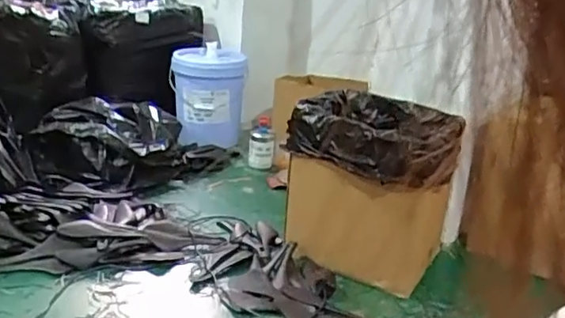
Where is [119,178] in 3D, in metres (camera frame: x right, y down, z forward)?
(-0.516, 0.061, 1.821)

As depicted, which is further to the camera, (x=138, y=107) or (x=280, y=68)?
(x=280, y=68)

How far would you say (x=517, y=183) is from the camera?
60.81 inches

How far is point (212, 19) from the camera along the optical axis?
2.410 meters

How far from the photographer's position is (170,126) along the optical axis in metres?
1.985

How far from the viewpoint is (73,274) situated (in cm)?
139.0

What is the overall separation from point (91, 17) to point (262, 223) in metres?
1.019

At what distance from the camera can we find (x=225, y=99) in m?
2.204

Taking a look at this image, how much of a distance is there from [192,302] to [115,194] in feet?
1.849

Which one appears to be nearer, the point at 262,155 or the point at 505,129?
the point at 505,129

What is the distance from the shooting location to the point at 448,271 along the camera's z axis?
152.9 centimetres

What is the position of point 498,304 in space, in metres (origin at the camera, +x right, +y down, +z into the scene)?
(0.522, 0.350, 1.391)

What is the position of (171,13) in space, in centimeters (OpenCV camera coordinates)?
(-43.7, -57.1, 226.5)

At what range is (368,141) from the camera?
1.335 metres

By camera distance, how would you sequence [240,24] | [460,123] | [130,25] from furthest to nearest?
[240,24]
[130,25]
[460,123]

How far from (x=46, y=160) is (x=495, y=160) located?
1.338 metres

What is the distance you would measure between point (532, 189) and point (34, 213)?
130.6 cm

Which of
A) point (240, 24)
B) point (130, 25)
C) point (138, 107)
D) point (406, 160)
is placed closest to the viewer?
point (406, 160)

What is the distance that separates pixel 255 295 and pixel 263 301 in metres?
0.028

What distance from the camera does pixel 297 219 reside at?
1.473 meters

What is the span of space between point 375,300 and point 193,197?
69.6 centimetres

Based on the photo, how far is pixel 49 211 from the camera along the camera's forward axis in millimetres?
1475

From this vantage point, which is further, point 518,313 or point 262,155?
point 262,155
